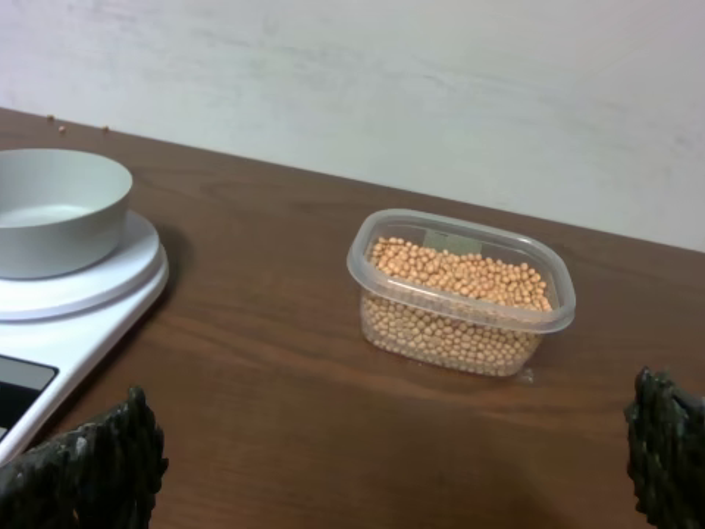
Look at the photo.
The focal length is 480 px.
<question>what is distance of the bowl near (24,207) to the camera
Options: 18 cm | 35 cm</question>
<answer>35 cm</answer>
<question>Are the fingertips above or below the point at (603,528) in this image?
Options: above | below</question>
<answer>above</answer>
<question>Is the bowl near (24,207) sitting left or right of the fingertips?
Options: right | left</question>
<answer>left</answer>
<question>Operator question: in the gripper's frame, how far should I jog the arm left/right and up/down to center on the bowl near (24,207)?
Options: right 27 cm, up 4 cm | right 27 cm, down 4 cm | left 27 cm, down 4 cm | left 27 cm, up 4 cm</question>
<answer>left 27 cm, down 4 cm</answer>
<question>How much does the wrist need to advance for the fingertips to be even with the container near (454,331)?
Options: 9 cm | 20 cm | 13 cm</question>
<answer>20 cm</answer>
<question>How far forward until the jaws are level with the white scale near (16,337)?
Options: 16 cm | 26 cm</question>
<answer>16 cm</answer>
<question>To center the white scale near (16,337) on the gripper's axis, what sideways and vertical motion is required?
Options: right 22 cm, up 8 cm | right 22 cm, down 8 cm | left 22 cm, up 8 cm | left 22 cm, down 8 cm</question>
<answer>left 22 cm, down 8 cm</answer>
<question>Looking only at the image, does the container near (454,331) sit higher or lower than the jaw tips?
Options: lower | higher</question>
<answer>higher</answer>
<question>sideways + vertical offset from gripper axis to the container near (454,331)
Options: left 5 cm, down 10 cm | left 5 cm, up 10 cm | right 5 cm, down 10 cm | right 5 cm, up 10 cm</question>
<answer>right 5 cm, down 10 cm</answer>
